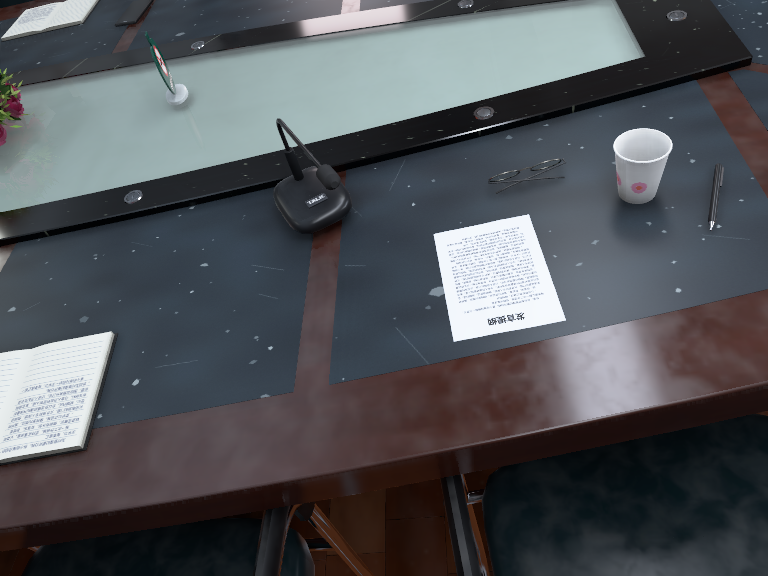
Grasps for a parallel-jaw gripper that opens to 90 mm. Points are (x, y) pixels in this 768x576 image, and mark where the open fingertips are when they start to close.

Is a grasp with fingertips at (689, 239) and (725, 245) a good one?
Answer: No

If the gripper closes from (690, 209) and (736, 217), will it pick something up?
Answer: Yes

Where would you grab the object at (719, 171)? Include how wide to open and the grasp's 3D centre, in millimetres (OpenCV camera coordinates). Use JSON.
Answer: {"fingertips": [[701, 197], [727, 199]], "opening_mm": 34, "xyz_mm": [472, -128, 884]}

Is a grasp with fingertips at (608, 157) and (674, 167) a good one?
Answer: Yes

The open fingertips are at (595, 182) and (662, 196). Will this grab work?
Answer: No

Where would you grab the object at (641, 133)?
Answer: [[607, 161], [674, 163]]

